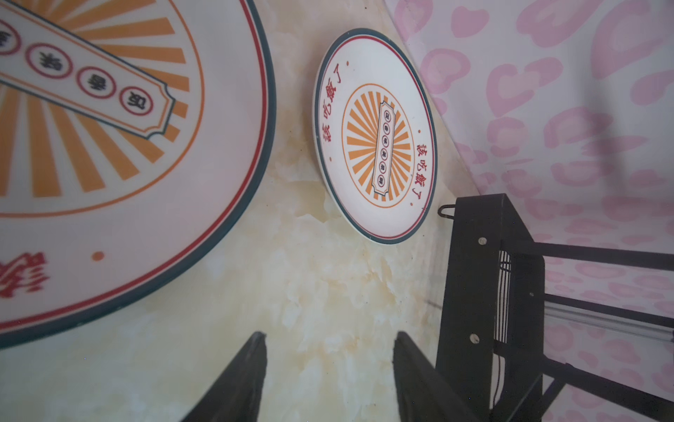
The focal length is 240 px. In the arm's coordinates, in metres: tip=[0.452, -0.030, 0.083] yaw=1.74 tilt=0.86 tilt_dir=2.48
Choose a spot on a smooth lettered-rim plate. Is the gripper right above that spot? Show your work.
Smooth lettered-rim plate: at (373, 119)
Where the gripper would land: (249, 304)
Error right in the image: about 0.116 m
Error up in the image: about 0.144 m
Image right, in the arm's axes = (cos(yaw), sin(yaw)) = (cos(1.74), sin(1.74)) = (-0.168, 0.986)
Image up, in the arm's axes = (-sin(yaw), cos(yaw)) = (-0.986, -0.168)
Move = error right * image right + error up * image up = 0.116 * (-0.168, 0.986) + 0.144 * (-0.986, -0.168) = (-0.161, 0.090) m
Goal = tip + move = (0.452, -0.030) + (-0.161, 0.090) = (0.291, 0.060) m
Distance to move = sqrt((-0.161)^2 + 0.090^2) = 0.184 m
Lined up (within 0.02 m)? 0.184 >= 0.02, so no
